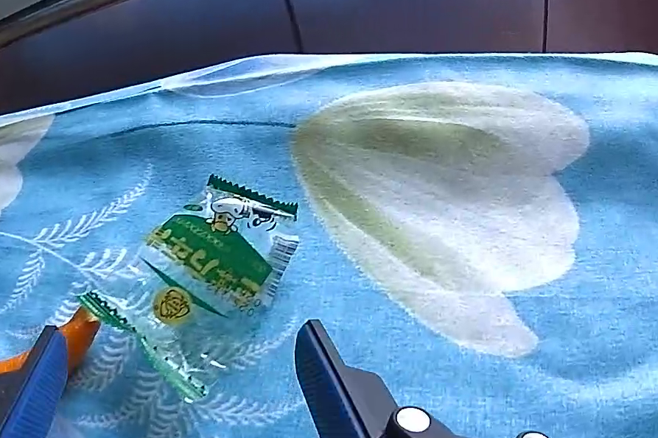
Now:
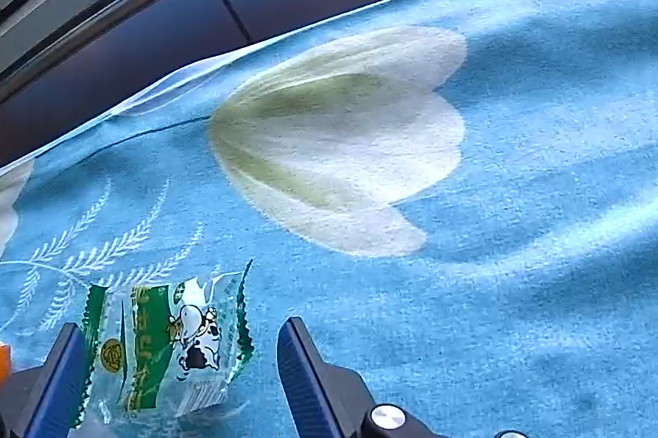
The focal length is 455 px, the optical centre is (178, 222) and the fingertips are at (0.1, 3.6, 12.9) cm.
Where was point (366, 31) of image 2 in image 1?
[485, 82]
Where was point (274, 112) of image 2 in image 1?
[376, 144]
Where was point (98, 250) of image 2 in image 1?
[129, 253]
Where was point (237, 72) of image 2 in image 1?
[331, 82]
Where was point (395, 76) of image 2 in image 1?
[517, 146]
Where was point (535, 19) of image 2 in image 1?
[652, 129]
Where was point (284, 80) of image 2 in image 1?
[391, 109]
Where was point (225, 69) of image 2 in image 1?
[315, 74]
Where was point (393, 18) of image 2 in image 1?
[515, 77]
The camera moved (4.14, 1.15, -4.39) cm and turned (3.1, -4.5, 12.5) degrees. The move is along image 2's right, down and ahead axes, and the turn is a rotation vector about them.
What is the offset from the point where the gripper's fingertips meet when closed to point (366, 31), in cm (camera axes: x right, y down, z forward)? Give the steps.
Same point in image 1: (485, 82)
Lens distortion: too large to triangulate
Depth by eye ~ 20.2 cm
Right of the camera ~ 9.6 cm
Down from the camera ~ -9.7 cm
From the fingertips = (right, down, depth) - fingertips = (9.6, -9.7, 20.2) - (0.1, 3.6, 12.9) = (9.5, -13.3, 7.3) cm
Between the fingers? no
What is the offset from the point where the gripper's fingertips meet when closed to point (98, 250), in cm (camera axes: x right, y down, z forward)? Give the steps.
Same point in image 1: (129, 253)
Lens distortion: small
Without the rotation = (129, 253) rotated by (-3.1, 4.5, -12.5) degrees = (175, 283)
Parallax in x = 175 - 98 = 77 px
Pixels from centre = 175 - 178 = -3 px
Depth = (focal length * move right - pixels from centre * move ahead) / parallax = (455 * 4.14 - (-3) * (-4.39)) / 77 = (1883.7 - 13.17) / 77 = 1870.53 / 77 = 24.3 cm
Right of the camera = (x - centre x) * depth / focal length = (98 - 178) * 24.3 / 455 = -4.3 cm
Down from the camera = (y - centre y) * depth / focal length = (250 - 222) * 24.3 / 455 = 1.5 cm
From the fingertips = (right, down, depth) - fingertips = (-4.3, 1.5, 24.3) - (0.1, 3.6, 12.9) = (-4.4, -2.1, 11.4) cm
Between the fingers? no
